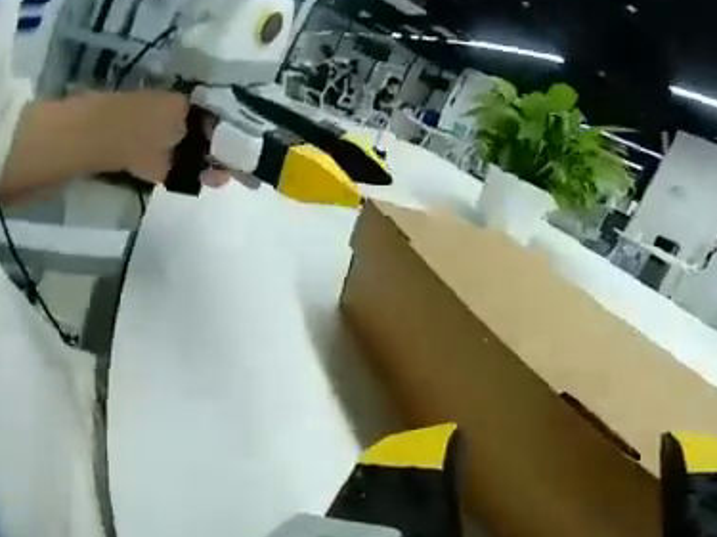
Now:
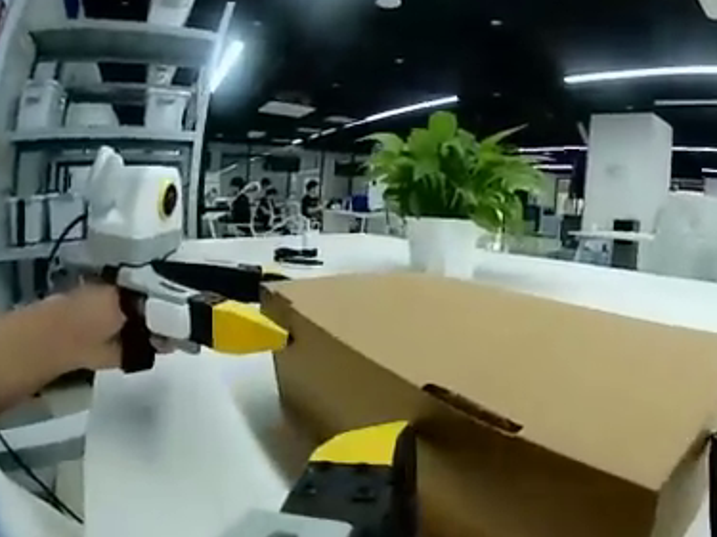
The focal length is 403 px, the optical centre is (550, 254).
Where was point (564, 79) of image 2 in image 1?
[670, 87]
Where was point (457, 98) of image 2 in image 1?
[563, 61]
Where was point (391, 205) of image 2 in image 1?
[478, 144]
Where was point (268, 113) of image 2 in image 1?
[383, 0]
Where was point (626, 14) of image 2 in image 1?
out of view
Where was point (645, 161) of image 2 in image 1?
[709, 194]
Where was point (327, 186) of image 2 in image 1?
[407, 88]
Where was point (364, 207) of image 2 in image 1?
[433, 122]
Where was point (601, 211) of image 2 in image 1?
[650, 222]
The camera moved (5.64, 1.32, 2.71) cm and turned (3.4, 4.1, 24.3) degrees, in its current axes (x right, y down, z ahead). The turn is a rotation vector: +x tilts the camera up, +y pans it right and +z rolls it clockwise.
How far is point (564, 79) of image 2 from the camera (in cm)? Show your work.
In image 1: (670, 87)
Lens distortion: too large to triangulate
Depth ≈ 433.7 cm
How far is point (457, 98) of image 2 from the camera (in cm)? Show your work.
In image 1: (563, 61)
Lens distortion: too large to triangulate
Depth ≈ 490.5 cm
